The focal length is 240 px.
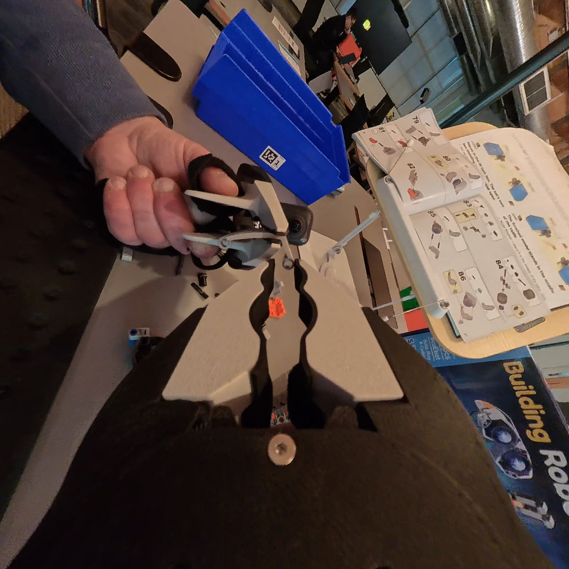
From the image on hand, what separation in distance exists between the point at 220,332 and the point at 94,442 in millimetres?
40

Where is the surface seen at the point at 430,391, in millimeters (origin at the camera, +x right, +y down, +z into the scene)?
(40, 29, 65)

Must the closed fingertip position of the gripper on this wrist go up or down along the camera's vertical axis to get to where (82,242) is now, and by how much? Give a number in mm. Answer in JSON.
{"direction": "up", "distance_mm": 19}

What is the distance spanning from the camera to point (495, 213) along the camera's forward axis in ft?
1.134

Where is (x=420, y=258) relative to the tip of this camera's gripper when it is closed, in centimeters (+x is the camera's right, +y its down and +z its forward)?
(17.8, -1.9, 16.2)

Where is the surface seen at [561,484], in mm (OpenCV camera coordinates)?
(287, 207, 247)

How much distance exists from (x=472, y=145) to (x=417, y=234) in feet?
0.634

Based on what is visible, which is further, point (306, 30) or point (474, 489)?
point (306, 30)

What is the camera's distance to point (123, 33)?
1467mm

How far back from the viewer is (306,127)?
565 millimetres

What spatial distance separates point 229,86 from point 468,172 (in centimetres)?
36.3

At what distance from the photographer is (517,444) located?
0.279m

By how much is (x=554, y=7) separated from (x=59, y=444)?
6.504 meters

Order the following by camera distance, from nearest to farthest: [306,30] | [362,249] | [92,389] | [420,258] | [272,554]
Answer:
[272,554]
[92,389]
[420,258]
[362,249]
[306,30]

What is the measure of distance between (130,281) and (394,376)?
24.3cm

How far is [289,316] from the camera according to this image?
362mm

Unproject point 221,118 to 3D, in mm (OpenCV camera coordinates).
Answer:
(-101, -265, 382)

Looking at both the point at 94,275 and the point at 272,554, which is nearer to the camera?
the point at 272,554

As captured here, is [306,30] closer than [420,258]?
No

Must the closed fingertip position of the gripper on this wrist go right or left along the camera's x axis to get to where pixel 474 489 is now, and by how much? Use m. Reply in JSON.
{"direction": "right", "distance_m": 0.037}

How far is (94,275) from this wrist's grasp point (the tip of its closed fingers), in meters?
0.164

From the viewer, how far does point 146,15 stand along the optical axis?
1.685 metres

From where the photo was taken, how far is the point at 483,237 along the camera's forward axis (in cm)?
33.1

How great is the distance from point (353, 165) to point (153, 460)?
2.987 m

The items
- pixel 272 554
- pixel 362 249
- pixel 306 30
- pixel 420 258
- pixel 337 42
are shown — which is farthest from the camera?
pixel 337 42

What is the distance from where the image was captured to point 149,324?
227mm

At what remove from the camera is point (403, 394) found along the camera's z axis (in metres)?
0.064
